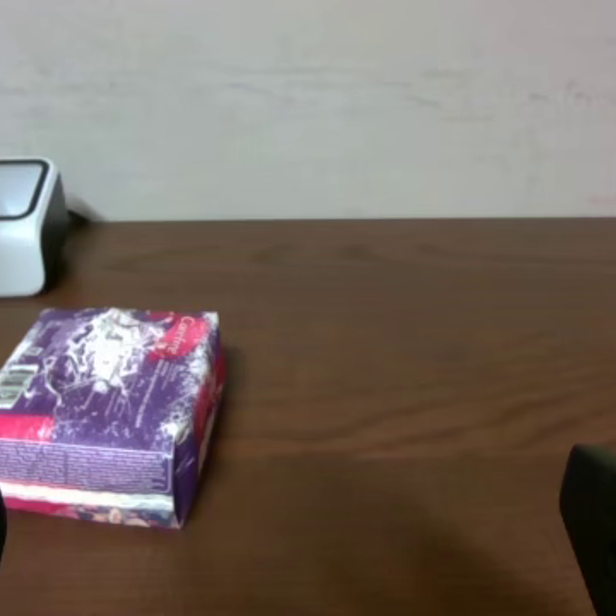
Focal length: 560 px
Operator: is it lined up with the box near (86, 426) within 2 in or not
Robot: no
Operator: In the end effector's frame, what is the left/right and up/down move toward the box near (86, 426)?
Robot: 3.4 in left, 3.5 in down
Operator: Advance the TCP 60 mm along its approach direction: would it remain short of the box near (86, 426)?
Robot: yes
